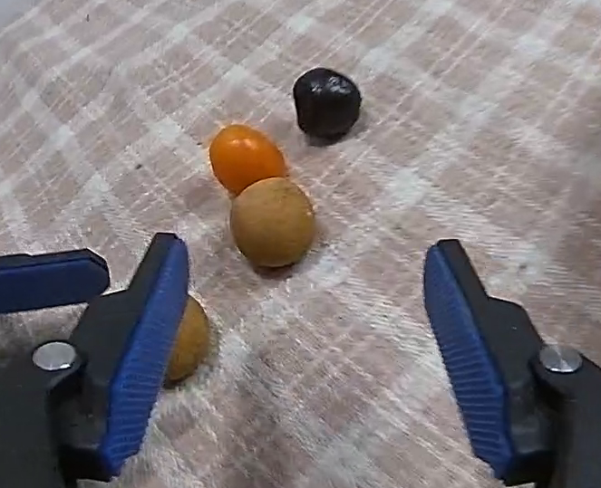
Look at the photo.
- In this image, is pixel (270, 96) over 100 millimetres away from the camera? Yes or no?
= yes
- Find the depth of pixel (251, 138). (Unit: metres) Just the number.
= 0.186
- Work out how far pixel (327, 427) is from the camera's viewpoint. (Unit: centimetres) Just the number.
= 15.1
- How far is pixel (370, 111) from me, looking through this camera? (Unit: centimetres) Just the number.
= 20.2
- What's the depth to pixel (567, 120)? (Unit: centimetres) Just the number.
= 17.4
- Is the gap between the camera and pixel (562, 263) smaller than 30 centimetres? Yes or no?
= yes
